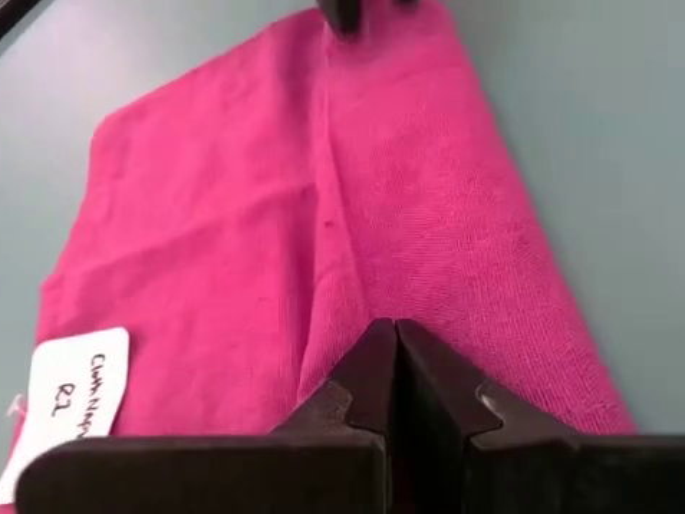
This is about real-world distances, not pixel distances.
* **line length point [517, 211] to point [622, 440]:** 3.4 inches
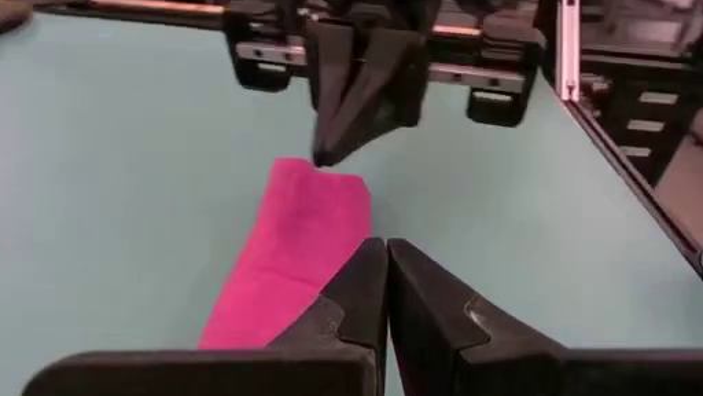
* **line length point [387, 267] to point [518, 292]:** 8.8 inches
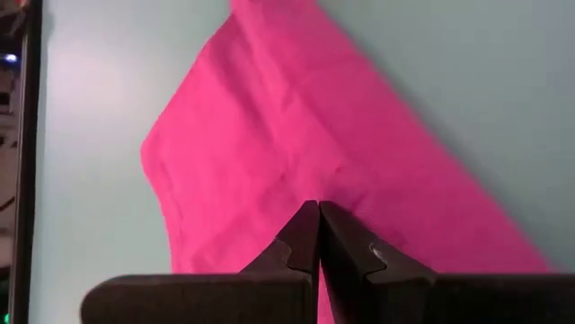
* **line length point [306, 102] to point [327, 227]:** 2.5 inches
